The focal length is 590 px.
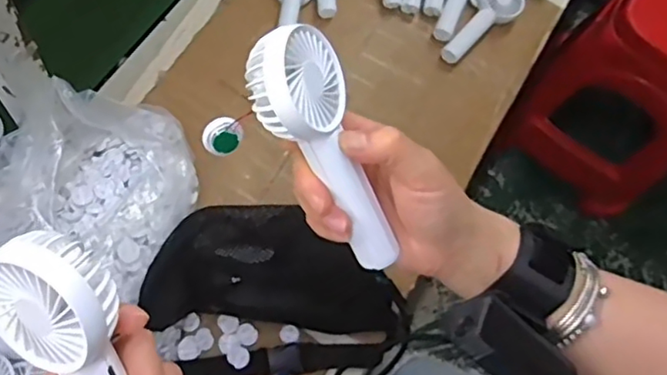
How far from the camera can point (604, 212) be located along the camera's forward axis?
5.043ft

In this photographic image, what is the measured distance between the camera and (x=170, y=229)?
59.7 centimetres

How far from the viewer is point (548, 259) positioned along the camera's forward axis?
0.36 meters

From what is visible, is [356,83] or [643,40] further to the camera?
[643,40]

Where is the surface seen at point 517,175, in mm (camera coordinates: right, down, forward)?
(437, -37, 1578)

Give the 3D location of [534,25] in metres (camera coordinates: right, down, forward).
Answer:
(0.264, -0.222, 0.852)

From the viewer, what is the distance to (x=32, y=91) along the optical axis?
1.603 ft

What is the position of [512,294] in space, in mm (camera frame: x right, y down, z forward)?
(95, 58, 362)

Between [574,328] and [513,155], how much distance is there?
1240mm

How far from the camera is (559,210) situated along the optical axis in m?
1.58

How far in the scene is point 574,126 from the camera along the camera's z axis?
1.43 m

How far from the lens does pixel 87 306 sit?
21.9 cm

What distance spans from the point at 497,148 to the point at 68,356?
143.9 cm

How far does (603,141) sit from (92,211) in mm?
1180

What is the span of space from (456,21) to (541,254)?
53.2 centimetres

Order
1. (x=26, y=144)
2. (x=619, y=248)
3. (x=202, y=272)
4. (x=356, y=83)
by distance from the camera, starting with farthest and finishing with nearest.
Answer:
1. (x=619, y=248)
2. (x=356, y=83)
3. (x=202, y=272)
4. (x=26, y=144)

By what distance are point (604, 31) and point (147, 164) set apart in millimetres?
982

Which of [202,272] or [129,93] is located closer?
[202,272]

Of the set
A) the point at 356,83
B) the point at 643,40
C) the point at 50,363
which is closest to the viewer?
the point at 50,363

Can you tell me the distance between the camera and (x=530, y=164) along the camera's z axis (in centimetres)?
155.9

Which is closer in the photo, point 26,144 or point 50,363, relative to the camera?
point 50,363

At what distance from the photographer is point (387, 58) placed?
31.47 inches

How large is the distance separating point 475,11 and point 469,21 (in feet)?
0.06
